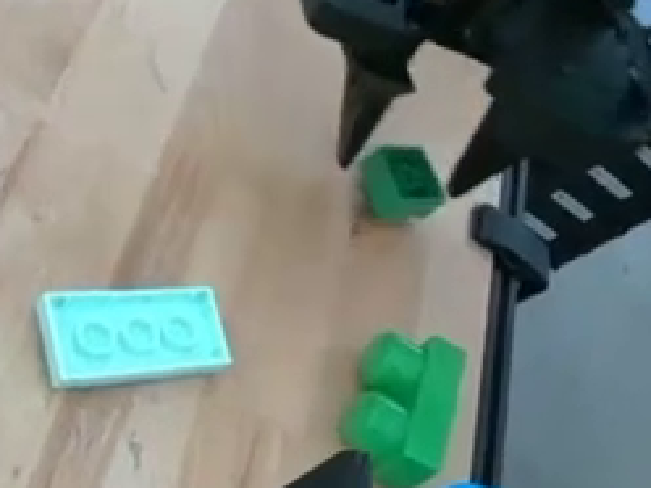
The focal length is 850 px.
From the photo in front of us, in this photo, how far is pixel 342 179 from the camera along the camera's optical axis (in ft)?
1.421

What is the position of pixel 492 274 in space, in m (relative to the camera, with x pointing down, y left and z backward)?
(0.017, -0.094, -0.470)

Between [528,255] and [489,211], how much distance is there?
35 mm

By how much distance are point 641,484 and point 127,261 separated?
1.712 metres

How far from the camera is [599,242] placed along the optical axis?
0.766 meters

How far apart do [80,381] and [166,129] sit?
12.8 centimetres

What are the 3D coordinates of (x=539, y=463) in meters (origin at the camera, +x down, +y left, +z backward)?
(0.435, -0.425, -1.622)

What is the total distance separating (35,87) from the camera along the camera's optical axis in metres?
0.358

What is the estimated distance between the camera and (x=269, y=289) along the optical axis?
0.377m

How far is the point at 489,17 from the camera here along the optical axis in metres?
0.341

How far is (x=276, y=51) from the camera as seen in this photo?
1.466 feet

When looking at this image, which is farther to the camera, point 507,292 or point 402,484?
point 507,292

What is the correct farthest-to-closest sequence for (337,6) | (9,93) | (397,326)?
(397,326) > (9,93) > (337,6)

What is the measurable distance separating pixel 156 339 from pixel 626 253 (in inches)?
79.52

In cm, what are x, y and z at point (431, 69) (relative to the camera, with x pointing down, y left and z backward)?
(-10.4, -6.5, -51.9)

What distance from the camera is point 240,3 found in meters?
0.447

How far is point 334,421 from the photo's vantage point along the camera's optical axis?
364mm

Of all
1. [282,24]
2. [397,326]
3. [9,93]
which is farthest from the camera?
[282,24]

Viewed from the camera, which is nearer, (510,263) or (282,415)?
(282,415)

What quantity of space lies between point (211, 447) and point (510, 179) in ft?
0.891

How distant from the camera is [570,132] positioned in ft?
1.029

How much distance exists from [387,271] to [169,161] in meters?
0.115

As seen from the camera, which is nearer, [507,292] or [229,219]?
[229,219]
